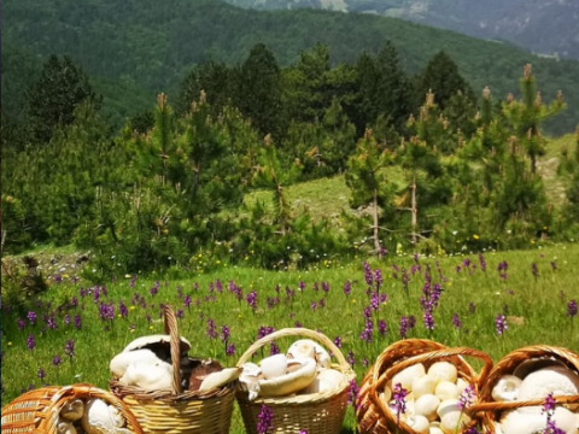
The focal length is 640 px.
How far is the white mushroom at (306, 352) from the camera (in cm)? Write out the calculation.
Edge pixels: (288, 347), (330, 361)
Actual span ≈ 31.5 cm
Apparent span = √((330 − 288)² + (361 − 347)²) = 44 px
Depth = focal length × actual span / apparent span = 640 × 31.5 / 44 = 458.2 cm
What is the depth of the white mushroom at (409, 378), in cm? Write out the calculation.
Edge pixels: (392, 387), (423, 365)
Actual span ≈ 25.2 cm
Apparent span = √((423 − 392)² + (387 − 365)²) = 38 px
Depth = focal length × actual span / apparent span = 640 × 25.2 / 38 = 424.4 cm
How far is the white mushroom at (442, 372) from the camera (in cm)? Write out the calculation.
Edge pixels: (427, 372), (457, 372)
Actual span ≈ 20.1 cm
Apparent span = 457 − 427 = 30 px
Depth = focal length × actual span / apparent span = 640 × 20.1 / 30 = 428.8 cm
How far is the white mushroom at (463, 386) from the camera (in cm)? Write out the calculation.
Edge pixels: (458, 392), (468, 382)
Actual span ≈ 9.5 cm
Apparent span = √((468 − 458)² + (392 − 382)²) = 14 px
Depth = focal length × actual span / apparent span = 640 × 9.5 / 14 = 434.3 cm
